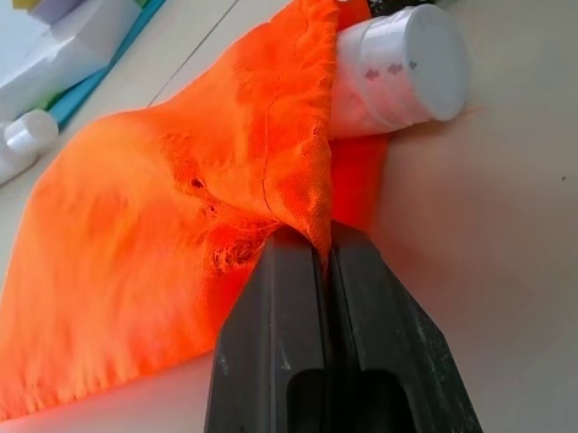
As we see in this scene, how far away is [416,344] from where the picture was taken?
2.63 inches

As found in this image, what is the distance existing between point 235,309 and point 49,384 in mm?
145

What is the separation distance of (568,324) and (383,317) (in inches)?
1.82

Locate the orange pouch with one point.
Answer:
(158, 222)

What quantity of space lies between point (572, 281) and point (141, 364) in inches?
4.80

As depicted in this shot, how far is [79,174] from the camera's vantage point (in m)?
0.206

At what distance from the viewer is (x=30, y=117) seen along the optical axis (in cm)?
36.2

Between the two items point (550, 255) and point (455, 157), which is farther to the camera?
point (455, 157)

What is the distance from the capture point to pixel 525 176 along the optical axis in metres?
0.116

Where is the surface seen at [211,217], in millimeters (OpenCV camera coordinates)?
(-21, 0, 135)

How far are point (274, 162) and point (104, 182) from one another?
10.9cm

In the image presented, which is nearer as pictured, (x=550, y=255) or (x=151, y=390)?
(x=550, y=255)

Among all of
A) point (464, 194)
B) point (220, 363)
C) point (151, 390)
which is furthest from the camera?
point (151, 390)

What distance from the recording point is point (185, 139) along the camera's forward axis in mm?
150

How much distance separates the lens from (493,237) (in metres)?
0.111

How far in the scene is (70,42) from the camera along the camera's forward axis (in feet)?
1.289

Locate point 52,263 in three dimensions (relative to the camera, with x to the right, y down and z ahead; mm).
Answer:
(-99, 20, 199)

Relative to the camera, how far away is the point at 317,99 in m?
0.116
